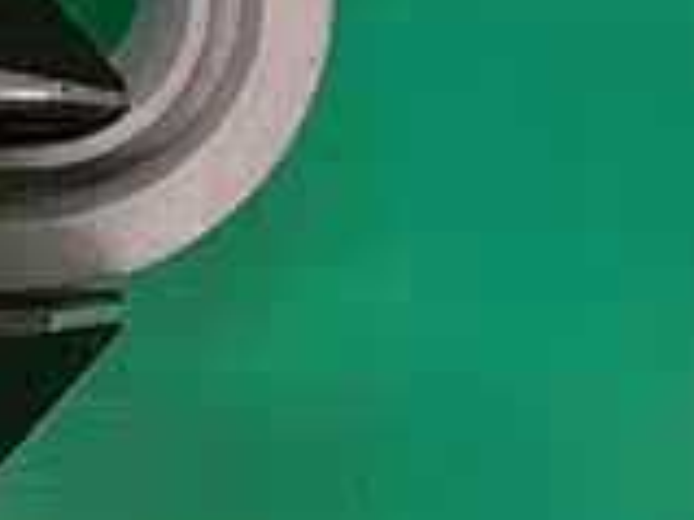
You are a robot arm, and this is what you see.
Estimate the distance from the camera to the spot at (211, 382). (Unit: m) 0.271
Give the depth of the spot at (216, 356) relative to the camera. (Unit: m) 0.269
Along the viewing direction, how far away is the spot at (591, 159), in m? 0.307
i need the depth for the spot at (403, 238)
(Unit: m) 0.285
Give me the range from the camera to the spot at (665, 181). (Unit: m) 0.322
